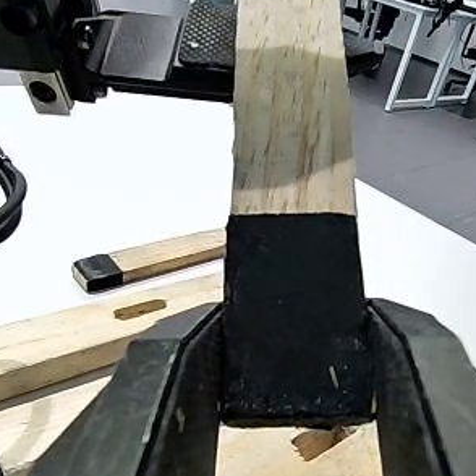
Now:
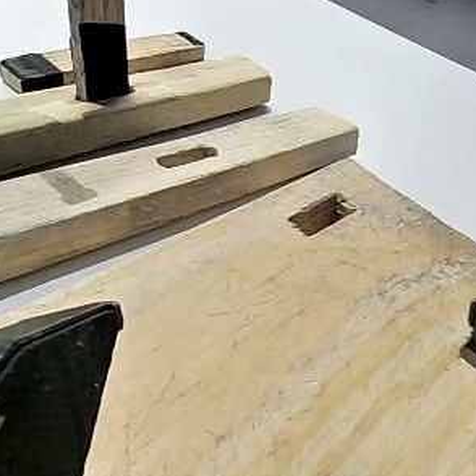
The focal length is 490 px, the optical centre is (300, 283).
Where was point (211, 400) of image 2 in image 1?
out of view
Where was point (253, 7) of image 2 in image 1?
hidden
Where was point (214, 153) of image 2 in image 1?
hidden
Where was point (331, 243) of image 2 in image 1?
[327, 470]
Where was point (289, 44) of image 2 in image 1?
hidden
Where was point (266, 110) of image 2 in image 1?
hidden
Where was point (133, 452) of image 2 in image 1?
out of view
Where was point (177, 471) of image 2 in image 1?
out of view
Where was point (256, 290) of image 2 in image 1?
out of view
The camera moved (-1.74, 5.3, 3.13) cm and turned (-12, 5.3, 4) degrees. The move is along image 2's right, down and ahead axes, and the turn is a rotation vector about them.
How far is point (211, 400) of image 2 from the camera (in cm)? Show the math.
Same point in image 1: out of view, so can't triangulate
Depth by eye: about 14.2 cm
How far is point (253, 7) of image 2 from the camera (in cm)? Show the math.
Same point in image 1: hidden, so can't triangulate
Depth by eye: about 44.2 cm
